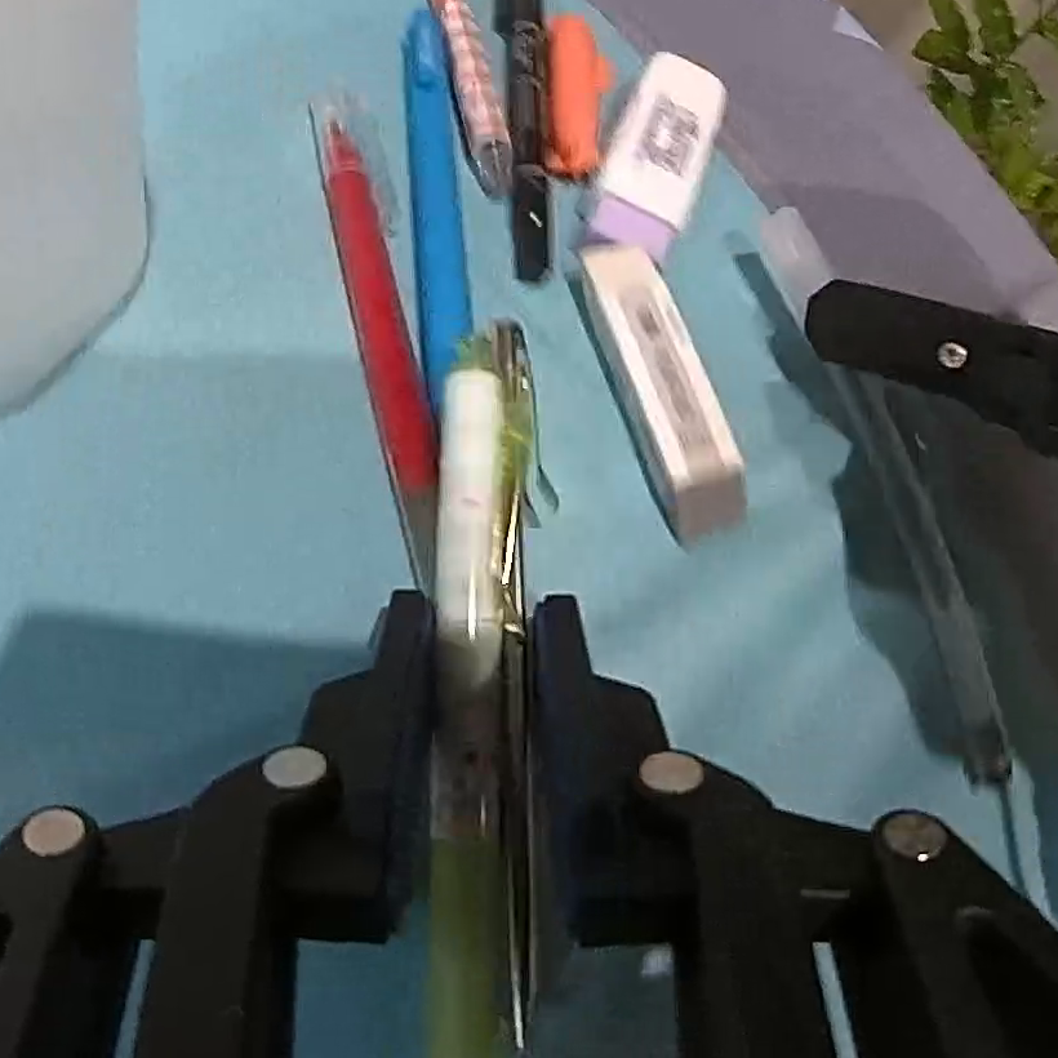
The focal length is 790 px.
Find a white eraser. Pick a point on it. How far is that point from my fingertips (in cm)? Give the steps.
Where the fingertips would meet: pixel (493, 625), depth ≈ 13.1 cm
White eraser: pixel (653, 365), depth ≈ 15.6 cm
Ahead = object depth − fingertip depth = 15.6 − 13.1 = 2.5 cm
Right of the fingertips ≈ 3.2 cm
Down from the fingertips ≈ -4.5 cm
Total distance = √(ahead² + right² + down²) = √(2.5² + 3.2² + (-4.5)²) = 6.1 cm
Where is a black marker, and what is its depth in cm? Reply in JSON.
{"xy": [516, 4], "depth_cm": 21.6}
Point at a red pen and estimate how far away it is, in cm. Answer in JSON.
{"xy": [395, 383], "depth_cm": 14.6}
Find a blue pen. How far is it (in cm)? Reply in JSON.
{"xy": [430, 110], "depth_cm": 17.9}
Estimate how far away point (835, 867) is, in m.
0.064
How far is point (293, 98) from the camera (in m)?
0.181
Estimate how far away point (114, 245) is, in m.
0.127
